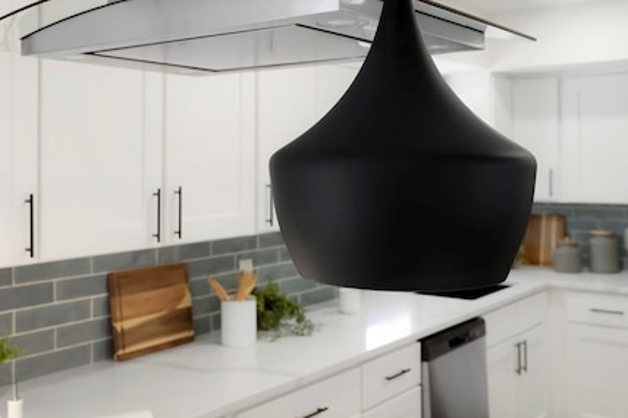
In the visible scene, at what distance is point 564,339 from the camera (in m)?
4.22

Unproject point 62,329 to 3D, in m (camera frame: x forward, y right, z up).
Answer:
(2.34, -0.84, -0.40)

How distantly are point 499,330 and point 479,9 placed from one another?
1859mm

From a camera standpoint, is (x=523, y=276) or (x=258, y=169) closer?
(x=258, y=169)

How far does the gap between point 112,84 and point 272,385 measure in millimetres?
1037

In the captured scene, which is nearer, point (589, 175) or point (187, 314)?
point (187, 314)

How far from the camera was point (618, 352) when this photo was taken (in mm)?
4041

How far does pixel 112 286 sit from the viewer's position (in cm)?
247

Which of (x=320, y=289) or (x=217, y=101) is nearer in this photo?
(x=217, y=101)

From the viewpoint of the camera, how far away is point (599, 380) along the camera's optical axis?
4.11 meters

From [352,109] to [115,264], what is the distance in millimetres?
2157

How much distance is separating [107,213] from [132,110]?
331mm

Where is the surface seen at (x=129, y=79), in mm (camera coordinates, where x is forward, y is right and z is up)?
(2145, -563, 395)

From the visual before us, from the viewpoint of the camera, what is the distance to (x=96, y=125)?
205cm

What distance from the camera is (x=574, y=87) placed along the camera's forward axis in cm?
443

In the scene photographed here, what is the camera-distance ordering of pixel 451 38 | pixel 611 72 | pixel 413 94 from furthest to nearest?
pixel 611 72
pixel 451 38
pixel 413 94

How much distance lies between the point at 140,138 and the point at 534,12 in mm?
2897

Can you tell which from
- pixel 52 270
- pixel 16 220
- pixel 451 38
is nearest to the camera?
pixel 451 38

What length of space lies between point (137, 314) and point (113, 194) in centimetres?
60

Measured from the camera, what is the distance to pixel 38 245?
189 centimetres

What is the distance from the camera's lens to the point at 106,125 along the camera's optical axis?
2083 mm

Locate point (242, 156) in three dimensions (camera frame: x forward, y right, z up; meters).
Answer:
(2.60, -0.26, 0.19)

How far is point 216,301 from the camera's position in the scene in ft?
9.60
